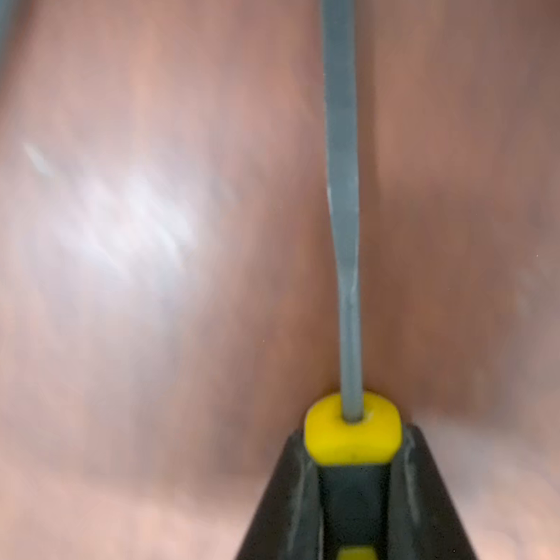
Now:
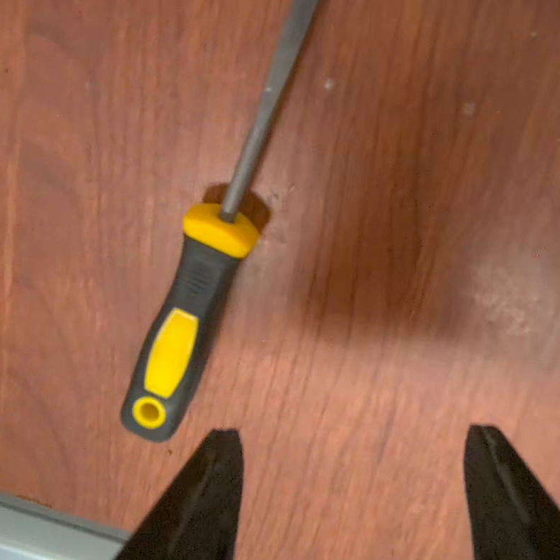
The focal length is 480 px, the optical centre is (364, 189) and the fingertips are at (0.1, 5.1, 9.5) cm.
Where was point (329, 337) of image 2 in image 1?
[68, 476]
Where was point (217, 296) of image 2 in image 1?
out of view
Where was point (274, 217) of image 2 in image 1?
out of view
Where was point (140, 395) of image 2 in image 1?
out of view
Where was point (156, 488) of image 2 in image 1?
out of view
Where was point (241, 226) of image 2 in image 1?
out of view
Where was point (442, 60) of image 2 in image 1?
[192, 137]
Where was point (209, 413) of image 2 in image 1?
out of view
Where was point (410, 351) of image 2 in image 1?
[175, 490]
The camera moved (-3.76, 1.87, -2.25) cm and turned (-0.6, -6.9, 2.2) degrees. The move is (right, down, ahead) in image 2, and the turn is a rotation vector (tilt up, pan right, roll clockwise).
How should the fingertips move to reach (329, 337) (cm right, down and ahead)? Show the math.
Same point in image 1: (68, 476)
Lens distortion: small
Corrected for the turn = (68, 476) rotated by (0.6, 6.9, -2.2) degrees = (154, 461)
Disparity in x = 154 − 329 = -175 px
Pixels from centre = 154 − 364 = -210 px
Depth = (focal length × move right − pixels from centre × move ahead) ÷ disparity = (480 × (-3.76) − (-210) × (-2.25)) ÷ (-175) = (-1804.8 − 472.5) ÷ (-175) = -2277.3 ÷ (-175) = 13.0 cm
Right of the camera ≈ -1.0 cm
Down from the camera ≈ 3.7 cm
Offset = (right, down, depth) − fingertips = (-1.0, 3.7, 13.0) − (0.1, 5.1, 9.5) = (-1.1, -1.4, 3.5) cm
Would closing now pinch that exact spot? no
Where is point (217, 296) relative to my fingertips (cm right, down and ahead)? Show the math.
Same point in image 1: out of view, so can't triangulate
Estimated depth ≈ 11.5 cm
Right of the camera ≈ -3.5 cm
Down from the camera ≈ 2.4 cm
Offset = (right, down, depth) − fingertips = (-3.5, 2.4, 11.5) − (0.1, 5.1, 9.5) = (-3.6, -2.7, 2.0) cm
Would closing now pinch that exact spot? no
